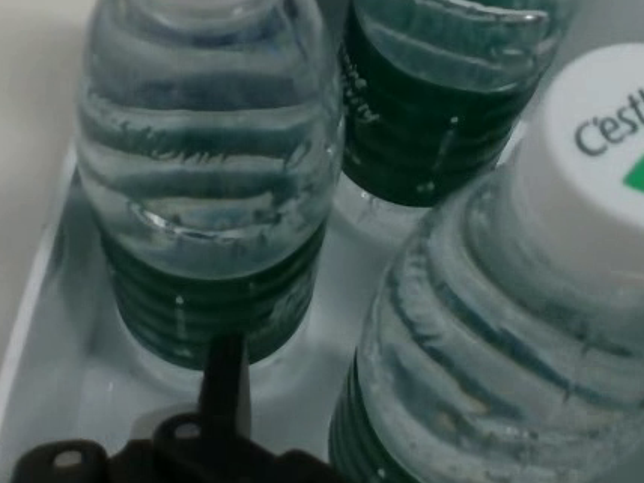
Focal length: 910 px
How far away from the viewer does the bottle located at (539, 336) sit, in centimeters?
About 14.6 centimeters from the camera.
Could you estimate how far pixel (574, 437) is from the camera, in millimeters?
I'd estimate 160 millimeters.
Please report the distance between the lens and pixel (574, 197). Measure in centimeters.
12.6 centimeters from the camera.
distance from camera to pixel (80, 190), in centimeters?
It's about 24.2 centimeters away.
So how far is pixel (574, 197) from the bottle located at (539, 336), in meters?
The distance is about 0.029 meters.
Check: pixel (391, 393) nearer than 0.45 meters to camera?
Yep.
